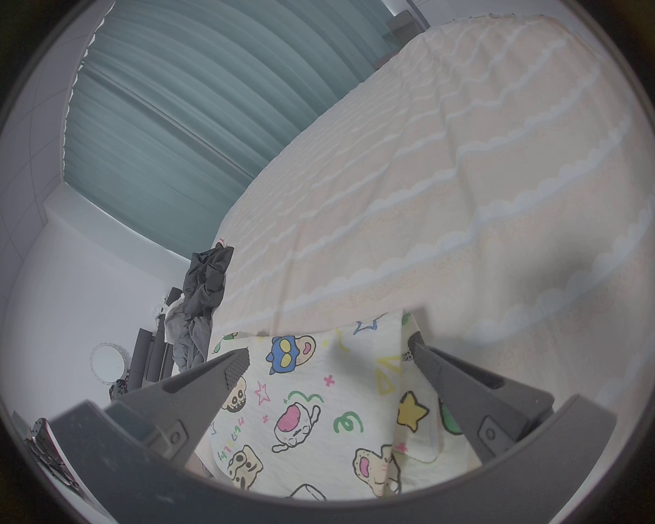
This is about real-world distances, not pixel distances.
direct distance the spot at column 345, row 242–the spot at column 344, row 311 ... 83 mm
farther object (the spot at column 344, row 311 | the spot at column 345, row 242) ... the spot at column 345, row 242
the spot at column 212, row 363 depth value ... 64 mm
